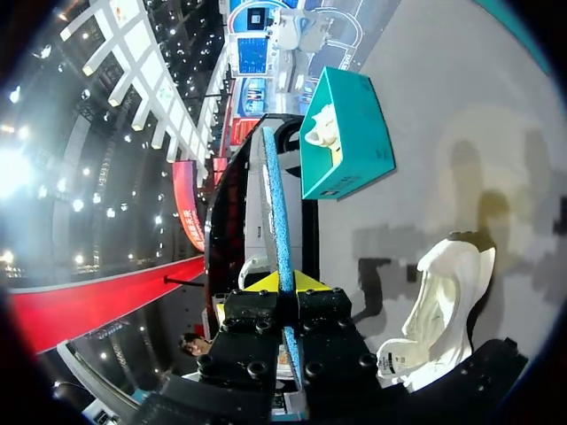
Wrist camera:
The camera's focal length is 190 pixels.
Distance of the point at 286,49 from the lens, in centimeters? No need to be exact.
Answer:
Close to 432 cm.
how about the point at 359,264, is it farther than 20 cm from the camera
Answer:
yes
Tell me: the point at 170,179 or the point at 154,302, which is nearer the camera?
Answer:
The point at 154,302 is closer to the camera.
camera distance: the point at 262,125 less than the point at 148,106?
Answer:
yes
